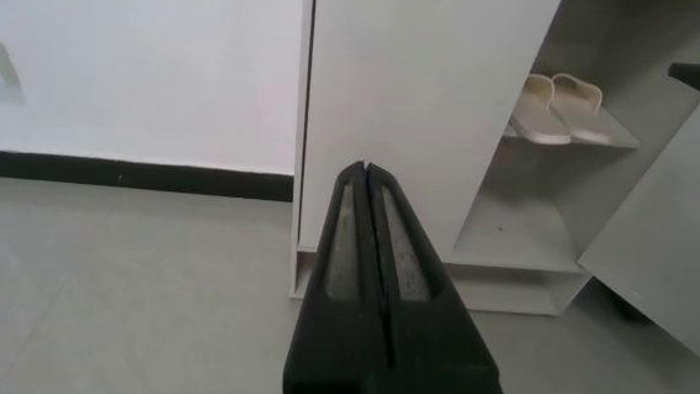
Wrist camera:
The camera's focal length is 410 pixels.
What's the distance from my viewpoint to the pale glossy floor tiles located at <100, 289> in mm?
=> ~617 millimeters.
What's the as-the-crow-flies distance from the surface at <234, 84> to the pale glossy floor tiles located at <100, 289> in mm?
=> ~394 millimeters.
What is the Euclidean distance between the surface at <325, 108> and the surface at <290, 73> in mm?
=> ~259 millimeters.
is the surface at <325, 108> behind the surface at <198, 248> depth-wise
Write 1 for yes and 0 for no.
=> 0
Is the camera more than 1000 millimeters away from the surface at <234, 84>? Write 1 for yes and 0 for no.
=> 0
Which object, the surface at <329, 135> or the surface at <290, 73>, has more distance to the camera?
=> The surface at <290, 73>.
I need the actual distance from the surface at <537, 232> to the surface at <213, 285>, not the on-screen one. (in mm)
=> ~536 millimeters.
